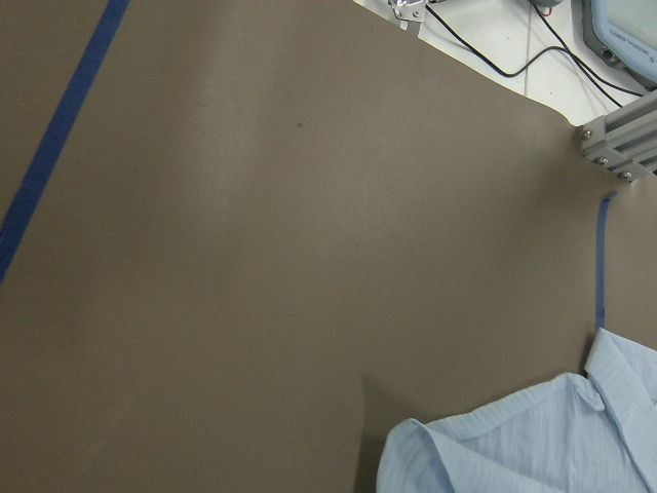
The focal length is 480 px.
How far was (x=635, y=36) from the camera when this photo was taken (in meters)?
0.670

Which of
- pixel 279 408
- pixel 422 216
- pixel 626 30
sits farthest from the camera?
pixel 626 30

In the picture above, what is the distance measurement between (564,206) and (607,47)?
390 mm

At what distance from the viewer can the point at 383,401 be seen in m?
0.282

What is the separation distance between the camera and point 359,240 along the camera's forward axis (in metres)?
0.301

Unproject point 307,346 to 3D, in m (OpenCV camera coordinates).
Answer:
(-0.012, 0.055, 0.269)

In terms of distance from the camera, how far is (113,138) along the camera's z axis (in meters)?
0.251

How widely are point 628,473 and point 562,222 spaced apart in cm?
19.2

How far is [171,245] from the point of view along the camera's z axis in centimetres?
25.0

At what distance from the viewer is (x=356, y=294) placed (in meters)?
0.291

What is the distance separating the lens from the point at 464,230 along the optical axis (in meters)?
0.341

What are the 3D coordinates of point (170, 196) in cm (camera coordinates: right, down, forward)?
(-8.5, -2.8, 25.6)

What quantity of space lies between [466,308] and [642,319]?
0.189 metres

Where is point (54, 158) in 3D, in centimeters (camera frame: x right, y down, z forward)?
(-13.6, -4.5, 23.6)

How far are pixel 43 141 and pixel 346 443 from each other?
0.731 feet

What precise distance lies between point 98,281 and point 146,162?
0.223ft

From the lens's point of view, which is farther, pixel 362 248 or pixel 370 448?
pixel 362 248

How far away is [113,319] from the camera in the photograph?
0.230m

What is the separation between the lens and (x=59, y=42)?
25.0cm

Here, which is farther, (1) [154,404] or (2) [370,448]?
(2) [370,448]

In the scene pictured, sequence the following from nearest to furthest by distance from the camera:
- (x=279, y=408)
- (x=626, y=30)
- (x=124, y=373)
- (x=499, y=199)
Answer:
(x=124, y=373)
(x=279, y=408)
(x=499, y=199)
(x=626, y=30)

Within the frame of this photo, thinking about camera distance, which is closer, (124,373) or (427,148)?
(124,373)

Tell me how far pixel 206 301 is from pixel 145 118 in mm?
106
